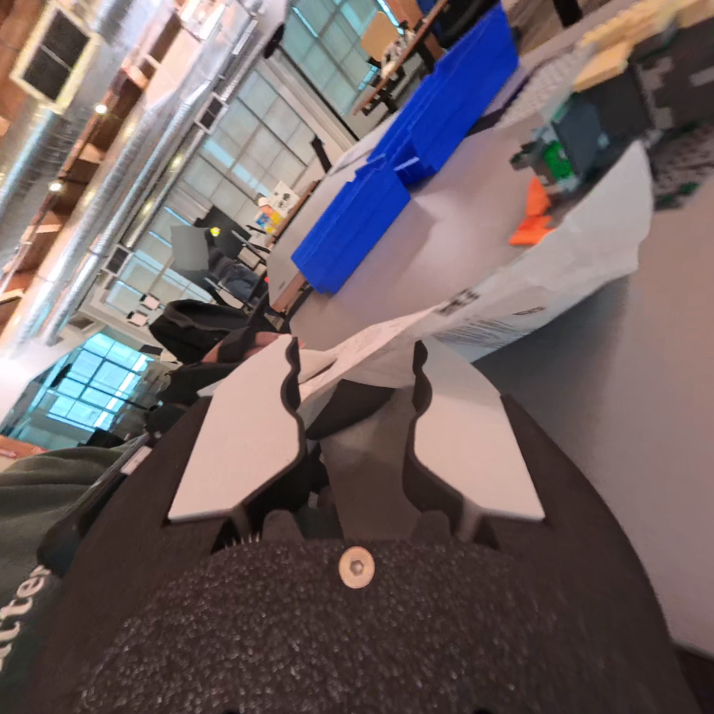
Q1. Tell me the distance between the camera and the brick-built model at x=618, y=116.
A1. 263 millimeters, roughly.

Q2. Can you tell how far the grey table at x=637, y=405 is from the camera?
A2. 170 millimeters.

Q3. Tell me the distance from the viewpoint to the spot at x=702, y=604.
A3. I'd estimate 120 millimeters.

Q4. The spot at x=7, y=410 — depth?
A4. 4154 millimeters.

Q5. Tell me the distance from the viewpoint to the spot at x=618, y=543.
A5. Maybe 56 millimeters.

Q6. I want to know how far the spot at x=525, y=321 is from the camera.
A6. 139 millimeters.

